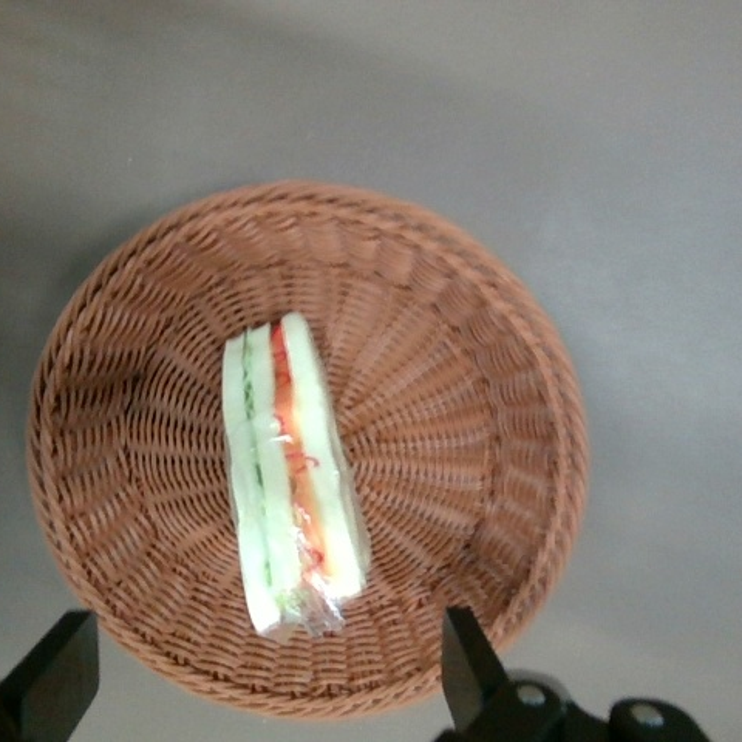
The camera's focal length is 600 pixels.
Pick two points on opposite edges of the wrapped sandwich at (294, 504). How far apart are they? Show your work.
Actual size: about 15.6 cm
Opposite edges: (263, 326), (318, 635)
Size in pixels = sqrt((318 - 263)^2 + (635 - 326)^2) = 314 px
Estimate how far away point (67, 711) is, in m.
0.121
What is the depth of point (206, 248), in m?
0.307
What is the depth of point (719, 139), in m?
0.326
